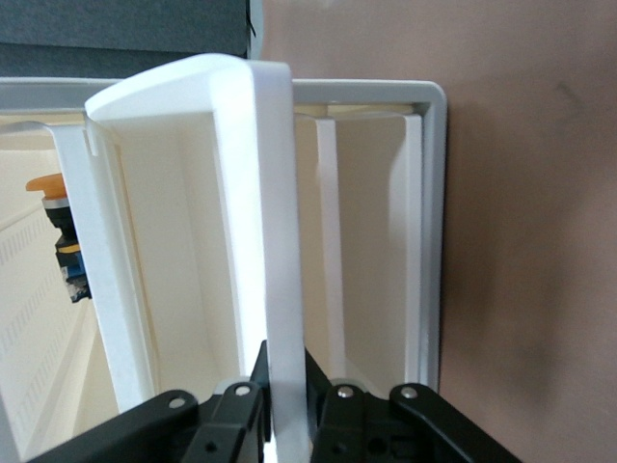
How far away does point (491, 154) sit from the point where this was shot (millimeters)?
It's about 225 millimeters away.
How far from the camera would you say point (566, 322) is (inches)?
That's 7.7 inches.
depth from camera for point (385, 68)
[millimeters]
About 305 millimeters.
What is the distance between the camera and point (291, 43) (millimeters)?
470 millimeters, roughly.
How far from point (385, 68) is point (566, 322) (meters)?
My estimate is 0.226 meters.
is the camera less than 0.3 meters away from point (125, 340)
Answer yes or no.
Yes.
